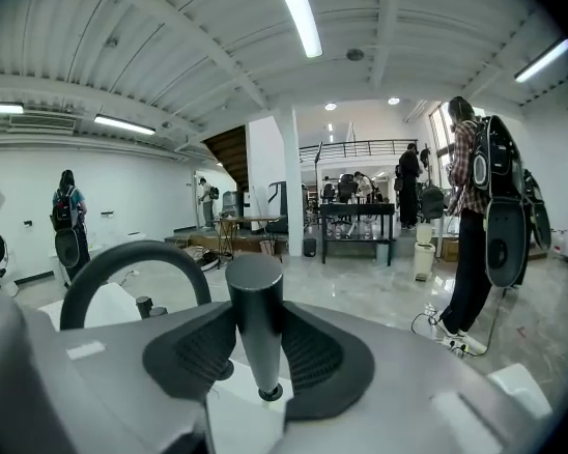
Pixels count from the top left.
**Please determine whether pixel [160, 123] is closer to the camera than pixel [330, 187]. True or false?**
True

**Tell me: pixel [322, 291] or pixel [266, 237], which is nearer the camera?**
pixel [322, 291]

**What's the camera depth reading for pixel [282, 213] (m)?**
3.10

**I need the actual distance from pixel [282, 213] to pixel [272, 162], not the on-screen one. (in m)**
1.54

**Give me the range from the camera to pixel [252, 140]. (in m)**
2.97

